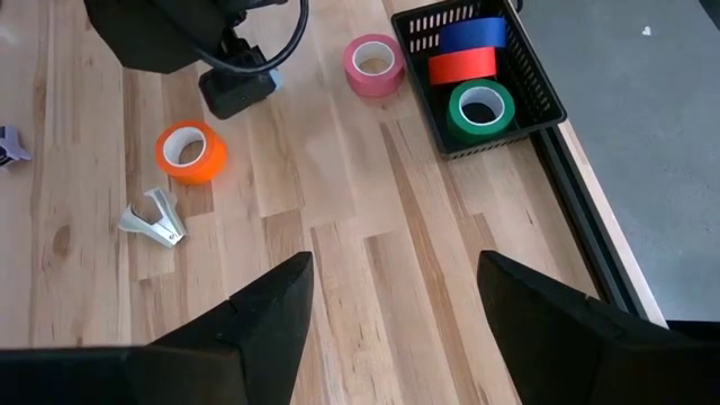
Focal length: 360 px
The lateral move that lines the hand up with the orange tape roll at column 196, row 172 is seven inches to the left.
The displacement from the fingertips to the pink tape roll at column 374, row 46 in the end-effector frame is zero inches to the left, three inches up and thirteen inches forward.
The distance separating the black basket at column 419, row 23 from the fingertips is thirteen inches.
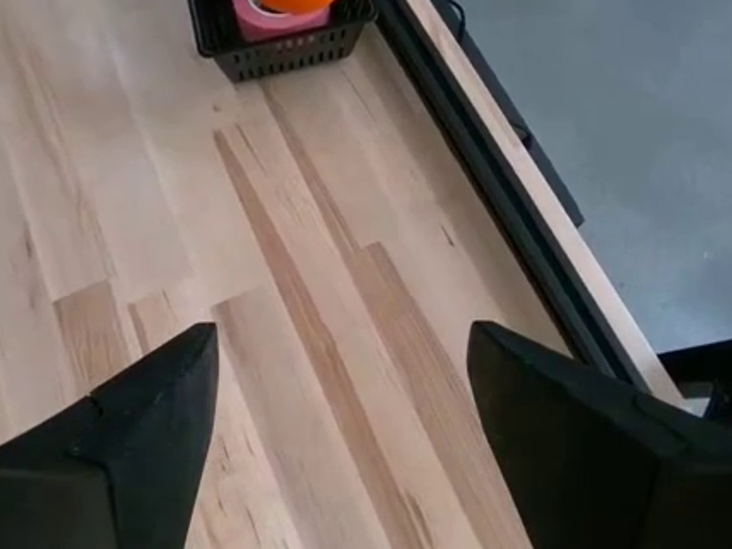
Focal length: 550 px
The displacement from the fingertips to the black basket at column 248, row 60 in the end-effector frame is two inches to the left, two inches up and eleven inches forward.
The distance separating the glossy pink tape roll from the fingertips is eleven inches.
